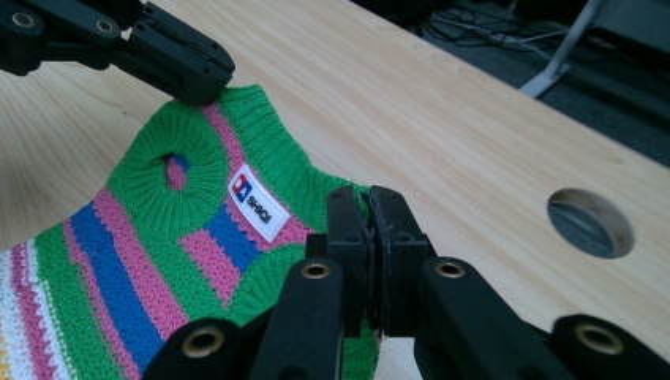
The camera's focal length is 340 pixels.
Given the spot at (350, 249) and the spot at (519, 64), return the one closer to the camera.
Answer:
The spot at (350, 249) sits closer.
Seen from the camera, which is farther off, the spot at (86, 311) or the spot at (436, 60)?
Answer:
The spot at (436, 60) is the more distant one.
Give an estimate of the distance between the spot at (337, 121) and the spot at (350, 249). Use mm.
Answer:
That's roughly 183 millimetres.
From where this photo was taken, how far away is the spot at (601, 230)? Use mm.
Answer:
Approximately 217 millimetres.
Where along the depth axis is the spot at (212, 182), counting from the camera? Use mm.
Answer:
Maybe 166 millimetres.
For this image, determine the depth of the spot at (337, 121). Use mm.
Answer:
248 millimetres.
What's the 3D distance the spot at (86, 311) to the spot at (601, 230)? Use mm.
Answer:
About 287 millimetres, straight-line.
